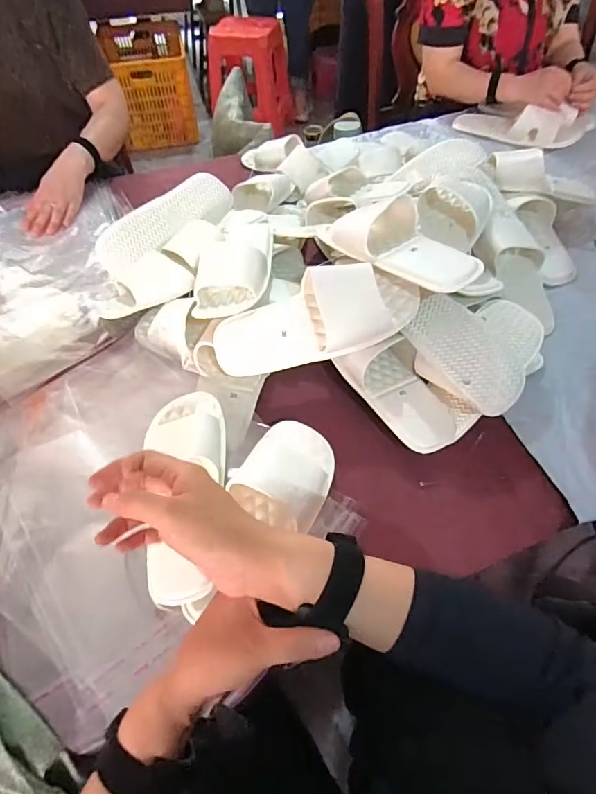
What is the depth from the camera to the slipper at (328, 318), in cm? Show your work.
Opposite edges: (212, 346), (417, 287)
Actual size across the view ≈ 28.2 cm
Size in pixels = √((417 − 212)² + (346 − 287)²) = 213 px
Focal length ≈ 440 px
Distance = focal length × actual size / size in pixels = 440 × 28.2 / 213 = 58.3 cm
